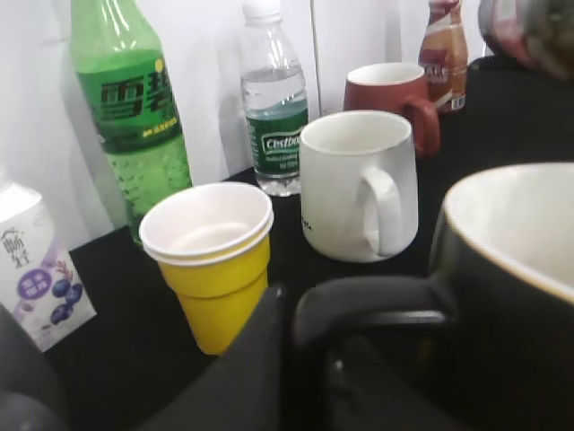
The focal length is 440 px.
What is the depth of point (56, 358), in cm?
25.6
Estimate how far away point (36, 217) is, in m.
0.245
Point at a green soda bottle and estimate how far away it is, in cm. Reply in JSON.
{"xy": [130, 108], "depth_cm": 27.5}
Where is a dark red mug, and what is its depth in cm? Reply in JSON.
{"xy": [395, 94], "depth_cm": 38.8}
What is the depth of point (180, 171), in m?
0.314
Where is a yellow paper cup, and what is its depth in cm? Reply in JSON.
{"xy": [211, 260], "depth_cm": 20.1}
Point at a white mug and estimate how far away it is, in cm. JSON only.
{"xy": [359, 184], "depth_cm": 27.4}
